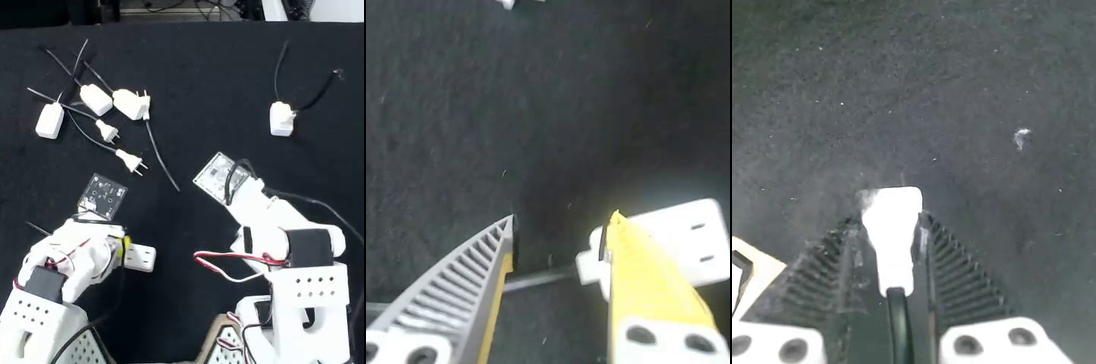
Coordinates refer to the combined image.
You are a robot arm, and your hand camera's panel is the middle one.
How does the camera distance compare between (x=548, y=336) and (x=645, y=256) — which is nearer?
(x=645, y=256)

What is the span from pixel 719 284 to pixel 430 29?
175 mm

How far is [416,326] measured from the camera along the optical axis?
0.075 meters

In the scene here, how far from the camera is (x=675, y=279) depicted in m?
0.085

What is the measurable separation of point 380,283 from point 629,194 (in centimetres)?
11.6

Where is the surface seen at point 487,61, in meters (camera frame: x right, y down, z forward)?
(-0.029, -0.058, 0.164)

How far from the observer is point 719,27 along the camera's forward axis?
0.159 metres

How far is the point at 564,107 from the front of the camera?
0.159 meters

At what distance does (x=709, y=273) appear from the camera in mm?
143

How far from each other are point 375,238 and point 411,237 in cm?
1.6

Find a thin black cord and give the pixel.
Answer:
(544, 278)

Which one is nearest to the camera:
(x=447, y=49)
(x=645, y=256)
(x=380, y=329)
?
(x=380, y=329)

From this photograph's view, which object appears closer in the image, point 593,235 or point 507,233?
point 507,233

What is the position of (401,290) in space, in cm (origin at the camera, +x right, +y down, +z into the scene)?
(-6.4, 4.7, 15.2)

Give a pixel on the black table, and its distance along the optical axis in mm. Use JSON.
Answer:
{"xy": [429, 100], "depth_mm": 163}

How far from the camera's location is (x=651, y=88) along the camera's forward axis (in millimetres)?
157

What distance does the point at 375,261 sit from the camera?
0.154m

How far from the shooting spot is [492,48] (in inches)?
6.49

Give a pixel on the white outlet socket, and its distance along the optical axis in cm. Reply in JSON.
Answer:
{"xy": [679, 239], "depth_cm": 14.6}

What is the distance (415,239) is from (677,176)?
119 mm
